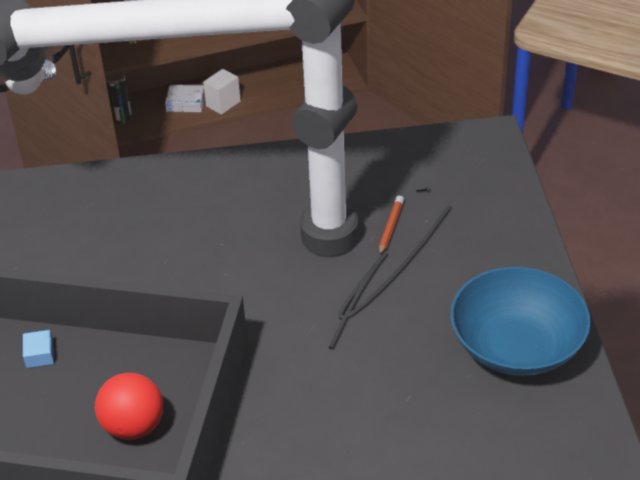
In this image, the depth of the pencil at [391, 224] is roughly 1.63 m.
The distance from the camera to the bowl at [520, 320] is 1.51 m.
Of the spot at [175, 309] and the spot at [8, 151], the camera is farther from the spot at [8, 151].
Comparing the block at [38, 348] with the spot at [470, 144], the nearer to the camera is the block at [38, 348].
In camera coordinates, the spot at [168, 426] has a depth of 1.42 m.
From the lens, the spot at [359, 271] is about 1.59 m away.
The estimated depth of the spot at [404, 11] from the camera is 3.07 m.
From the viewpoint of this photo, the spot at [291, 47] is 3.42 m away.
